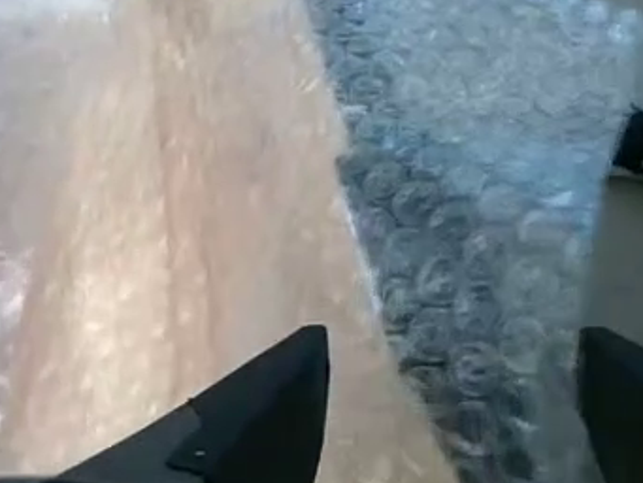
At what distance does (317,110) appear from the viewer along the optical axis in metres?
0.21

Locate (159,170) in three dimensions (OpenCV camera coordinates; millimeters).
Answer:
(-55, -24, 221)

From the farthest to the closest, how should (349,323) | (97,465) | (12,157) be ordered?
(12,157) > (349,323) > (97,465)

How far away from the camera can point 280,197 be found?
203mm

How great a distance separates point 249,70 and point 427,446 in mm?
144

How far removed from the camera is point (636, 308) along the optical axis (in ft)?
2.54

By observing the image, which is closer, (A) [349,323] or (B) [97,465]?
(B) [97,465]

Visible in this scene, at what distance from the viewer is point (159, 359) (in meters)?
0.19

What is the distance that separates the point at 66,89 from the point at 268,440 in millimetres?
212

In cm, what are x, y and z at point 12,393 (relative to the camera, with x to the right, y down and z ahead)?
(-9.5, 4.8, 20.3)

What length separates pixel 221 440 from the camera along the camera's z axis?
0.219ft

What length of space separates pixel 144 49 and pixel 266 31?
49 millimetres

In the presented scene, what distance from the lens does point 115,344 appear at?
7.86 inches

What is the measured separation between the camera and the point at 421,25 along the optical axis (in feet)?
0.69

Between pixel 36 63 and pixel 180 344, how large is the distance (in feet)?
0.46

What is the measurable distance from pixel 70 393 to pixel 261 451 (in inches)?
5.69

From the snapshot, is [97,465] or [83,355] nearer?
[97,465]

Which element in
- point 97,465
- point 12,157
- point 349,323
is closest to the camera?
point 97,465

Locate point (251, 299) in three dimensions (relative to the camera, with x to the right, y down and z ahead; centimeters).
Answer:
(-2.1, 1.8, 19.2)

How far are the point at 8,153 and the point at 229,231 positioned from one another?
99mm

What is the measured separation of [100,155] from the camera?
0.23m

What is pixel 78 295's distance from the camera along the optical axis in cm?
21.0

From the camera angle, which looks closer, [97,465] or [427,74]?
[97,465]
